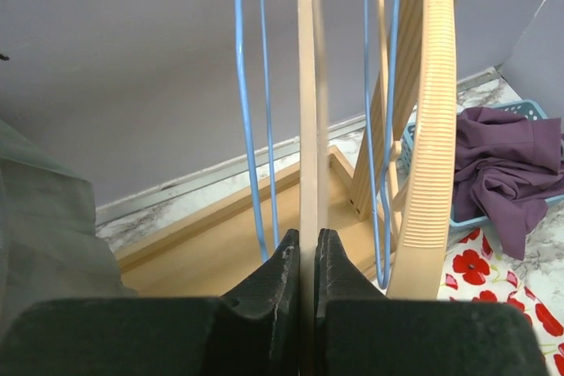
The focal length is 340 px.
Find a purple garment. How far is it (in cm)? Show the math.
Pixel: (514, 166)
Endpoints: (518, 259), (525, 117)
Size in pixels = √((525 - 518)² + (259 - 117)²) = 142 px
Physical size ≈ 23.0 cm
Distance = focal length · physical size / size in pixels = 340 · 23.0 / 142 = 55.1 cm
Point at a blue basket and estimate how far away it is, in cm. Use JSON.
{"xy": [524, 105], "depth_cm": 68.7}
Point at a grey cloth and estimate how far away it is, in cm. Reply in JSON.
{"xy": [32, 229], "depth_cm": 33.0}
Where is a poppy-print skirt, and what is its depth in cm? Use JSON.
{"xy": [524, 298], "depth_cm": 58.2}
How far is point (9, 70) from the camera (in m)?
0.35
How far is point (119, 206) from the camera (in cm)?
60.9
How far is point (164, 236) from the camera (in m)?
0.54
